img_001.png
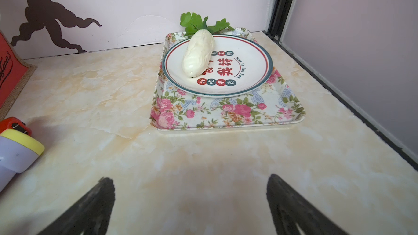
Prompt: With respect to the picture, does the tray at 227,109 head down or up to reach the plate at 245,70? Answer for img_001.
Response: up

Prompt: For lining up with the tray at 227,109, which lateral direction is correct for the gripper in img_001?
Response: right

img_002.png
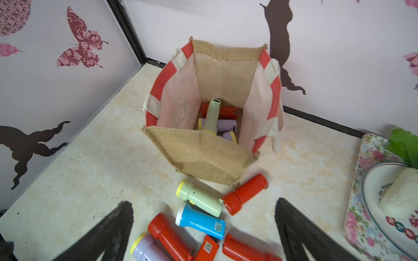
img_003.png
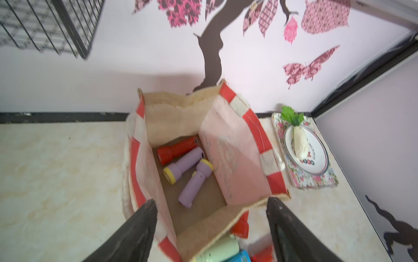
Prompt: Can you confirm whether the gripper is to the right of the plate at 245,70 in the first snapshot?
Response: no

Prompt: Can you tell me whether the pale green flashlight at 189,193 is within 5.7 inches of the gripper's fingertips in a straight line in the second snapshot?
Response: no

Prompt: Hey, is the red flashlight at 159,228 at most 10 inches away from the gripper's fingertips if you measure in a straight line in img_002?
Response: no

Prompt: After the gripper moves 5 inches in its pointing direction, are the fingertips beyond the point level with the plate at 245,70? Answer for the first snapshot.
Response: no

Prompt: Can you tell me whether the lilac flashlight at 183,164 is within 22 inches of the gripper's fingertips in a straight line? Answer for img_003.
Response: yes

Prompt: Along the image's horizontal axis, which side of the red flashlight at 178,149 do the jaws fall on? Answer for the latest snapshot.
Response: right

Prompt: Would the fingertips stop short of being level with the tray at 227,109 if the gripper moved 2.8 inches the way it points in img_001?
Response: yes

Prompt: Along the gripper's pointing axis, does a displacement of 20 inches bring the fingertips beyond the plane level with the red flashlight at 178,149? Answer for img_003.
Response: yes

